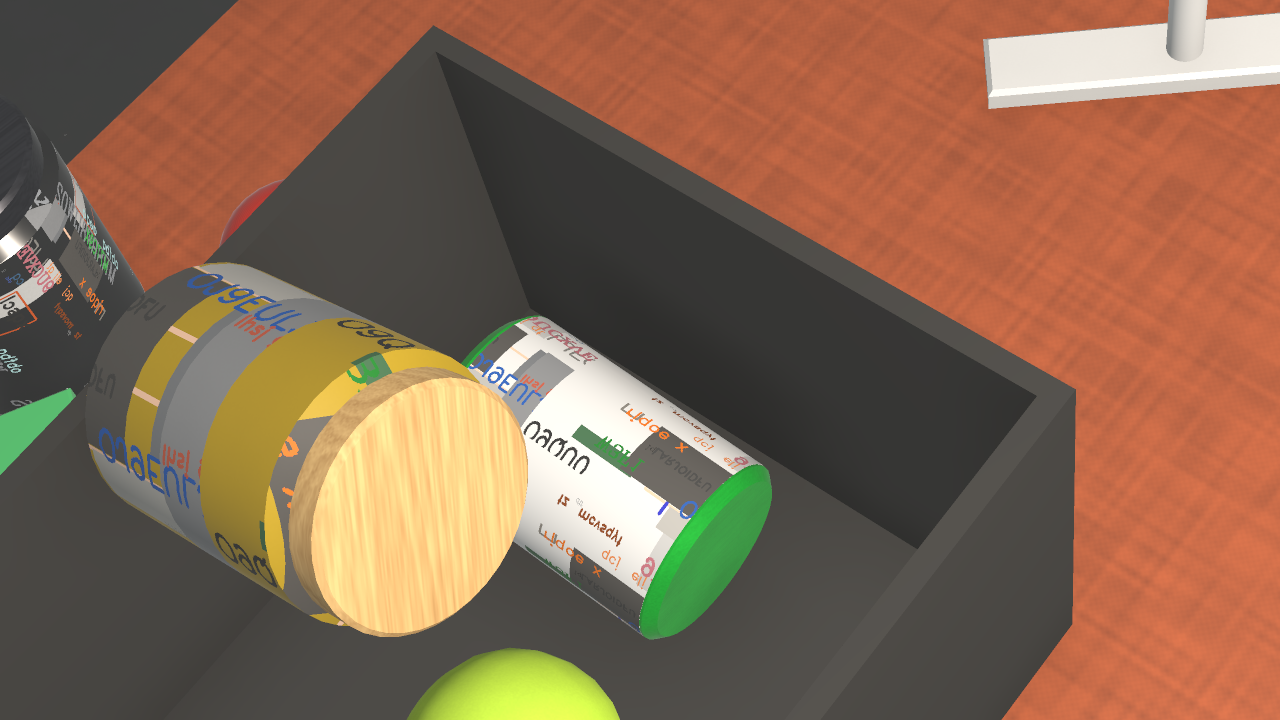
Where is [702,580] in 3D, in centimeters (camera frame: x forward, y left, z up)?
(81.8, -2.2, -7.8)

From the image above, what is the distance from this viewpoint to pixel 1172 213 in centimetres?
90.7

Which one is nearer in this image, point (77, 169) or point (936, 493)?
point (936, 493)

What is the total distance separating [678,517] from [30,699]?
0.229 meters

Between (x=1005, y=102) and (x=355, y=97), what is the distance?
28.0cm

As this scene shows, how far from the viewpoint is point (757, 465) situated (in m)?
0.811

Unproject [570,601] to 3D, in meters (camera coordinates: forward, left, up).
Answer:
(0.858, 0.026, -0.090)

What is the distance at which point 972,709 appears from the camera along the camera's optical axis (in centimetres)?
77.2

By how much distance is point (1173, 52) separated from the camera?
36.50 inches

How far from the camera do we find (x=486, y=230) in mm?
871

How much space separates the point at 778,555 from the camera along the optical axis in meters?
0.855

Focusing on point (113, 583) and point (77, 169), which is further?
point (77, 169)

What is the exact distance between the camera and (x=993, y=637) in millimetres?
747

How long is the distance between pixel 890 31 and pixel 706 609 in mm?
278

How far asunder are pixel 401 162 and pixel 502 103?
0.150ft

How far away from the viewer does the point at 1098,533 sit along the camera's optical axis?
33.18 inches

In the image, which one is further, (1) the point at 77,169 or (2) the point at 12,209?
(1) the point at 77,169
